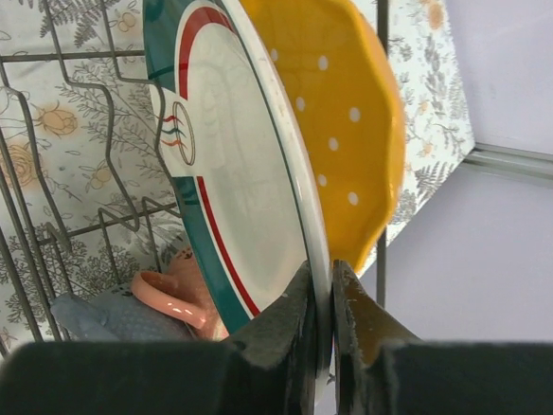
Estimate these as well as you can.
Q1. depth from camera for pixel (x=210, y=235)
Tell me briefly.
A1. The camera is 10.6 in from pixel (x=210, y=235).

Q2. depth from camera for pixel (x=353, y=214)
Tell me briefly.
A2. The camera is 9.5 in from pixel (x=353, y=214).

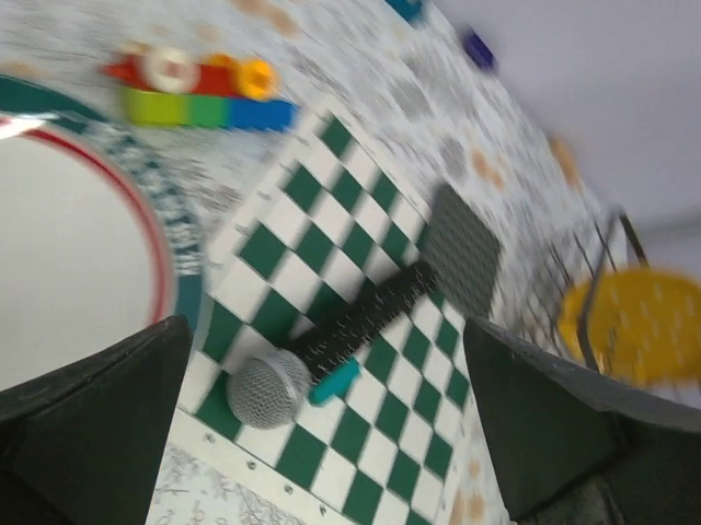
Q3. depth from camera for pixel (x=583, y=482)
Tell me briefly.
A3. The camera is 3.2 in from pixel (x=583, y=482).

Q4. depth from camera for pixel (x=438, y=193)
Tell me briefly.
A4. The camera is 20.9 in from pixel (x=438, y=193).

